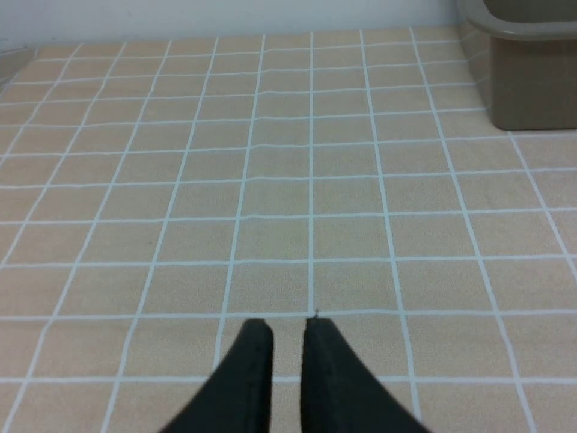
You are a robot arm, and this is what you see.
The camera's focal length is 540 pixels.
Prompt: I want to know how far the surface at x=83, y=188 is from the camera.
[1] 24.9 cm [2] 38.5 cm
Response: 2

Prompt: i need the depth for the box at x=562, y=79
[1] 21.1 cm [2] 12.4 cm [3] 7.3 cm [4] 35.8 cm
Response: 4

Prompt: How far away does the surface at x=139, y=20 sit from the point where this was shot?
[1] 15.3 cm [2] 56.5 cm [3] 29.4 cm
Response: 2

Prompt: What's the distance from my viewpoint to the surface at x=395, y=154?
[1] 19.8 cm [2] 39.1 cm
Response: 2

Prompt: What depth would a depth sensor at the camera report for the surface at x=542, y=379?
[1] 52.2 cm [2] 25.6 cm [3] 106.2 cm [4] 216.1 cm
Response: 2

